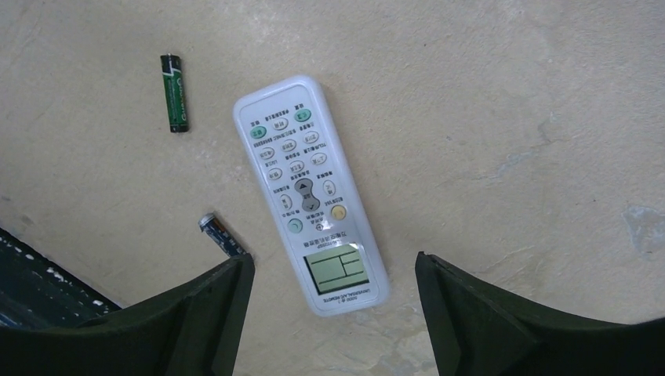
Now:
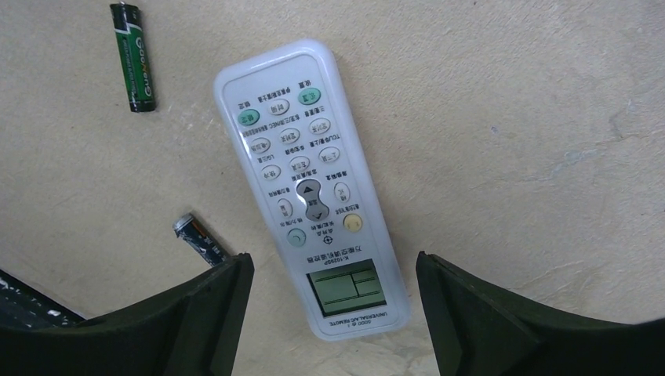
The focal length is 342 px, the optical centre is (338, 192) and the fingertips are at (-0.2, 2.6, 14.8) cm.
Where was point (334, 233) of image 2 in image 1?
[324, 221]
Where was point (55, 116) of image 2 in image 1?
[113, 138]
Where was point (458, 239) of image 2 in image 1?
[428, 229]
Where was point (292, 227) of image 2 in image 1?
[291, 217]
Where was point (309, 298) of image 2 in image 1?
[306, 277]
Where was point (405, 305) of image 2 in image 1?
[385, 283]
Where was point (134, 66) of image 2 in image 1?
[175, 98]
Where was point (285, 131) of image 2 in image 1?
[285, 142]
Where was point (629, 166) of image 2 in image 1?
[559, 164]
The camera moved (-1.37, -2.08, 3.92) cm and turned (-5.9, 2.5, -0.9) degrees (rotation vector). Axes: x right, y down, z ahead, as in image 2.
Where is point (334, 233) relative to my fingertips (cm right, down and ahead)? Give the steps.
Match in image 1: (324, 221)
Lens distortion: small
Corrected for the turn = (324, 221) rotated by (5.9, -2.5, 0.9) degrees = (309, 185)
Parallax in y = 185 - 233 = -48 px
Pixels from centre = 185 - 192 = -7 px
Depth = (focal length * move down - pixels from centre * move ahead) / parallax = (342 * (-2.08) - (-7) * 3.92) / (-48) = (-711.36 - (-27.44)) / (-48) = -683.92 / (-48) = 14.2 cm
Right of the camera = (x - centre x) * depth / focal length = (334 - 338) * 14.2 / 342 = -0.2 cm
Down from the camera = (y - centre y) * depth / focal length = (233 - 192) * 14.2 / 342 = 1.7 cm
From the fingertips = (right, down, depth) - fingertips = (-0.2, 1.7, 14.2) - (-0.2, 2.6, 14.8) = (0.0, -0.9, -0.6) cm
If I closed now, would that point be between the fingertips? maybe
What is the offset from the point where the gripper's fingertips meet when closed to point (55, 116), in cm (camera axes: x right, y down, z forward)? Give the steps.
Match in image 1: (113, 138)
Lens distortion: small
Corrected for the turn = (113, 138) rotated by (5.9, -2.5, 0.9) degrees = (87, 95)
Parallax in x = 87 - 55 = 32 px
Pixels from centre = 87 - 338 = -251 px
Depth = (focal length * move right - pixels from centre * move ahead) / parallax = (342 * (-1.37) - (-251) * 3.92) / 32 = (-468.54 - (-983.92)) / 32 = 515.38 / 32 = 16.1 cm
Right of the camera: about -13.6 cm
Down from the camera: about -3.7 cm
From the fingertips = (right, down, depth) - fingertips = (-13.6, -3.7, 16.1) - (-0.2, 2.6, 14.8) = (-13.4, -6.3, 1.3) cm
If I closed now, would that point be between the fingertips? no
